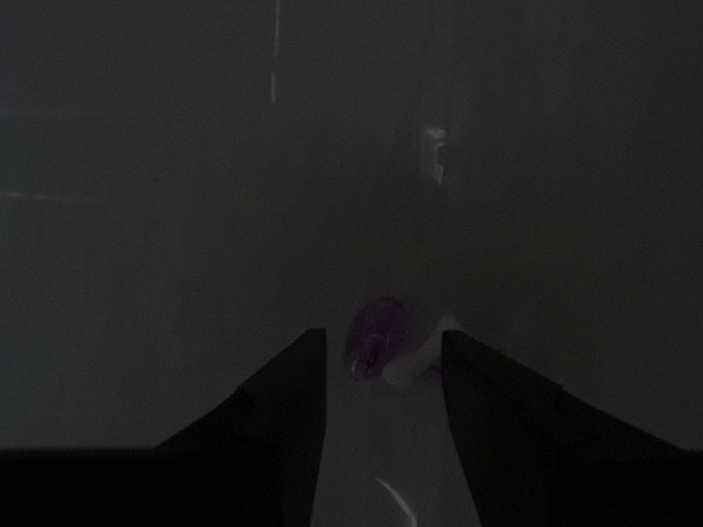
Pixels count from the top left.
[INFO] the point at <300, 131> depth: 5.0 inches
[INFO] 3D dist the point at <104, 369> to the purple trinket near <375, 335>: 3.1 inches
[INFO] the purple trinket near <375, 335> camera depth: 5.1 inches
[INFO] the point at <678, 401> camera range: 5.1 inches
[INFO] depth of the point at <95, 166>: 5.1 inches
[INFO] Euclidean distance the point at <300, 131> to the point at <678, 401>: 4.9 inches
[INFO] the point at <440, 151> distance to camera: 4.9 inches
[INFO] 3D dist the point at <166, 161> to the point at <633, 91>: 4.9 inches
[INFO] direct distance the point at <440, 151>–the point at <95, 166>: 3.7 inches
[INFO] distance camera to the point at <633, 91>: 4.8 inches
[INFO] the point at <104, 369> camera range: 5.3 inches
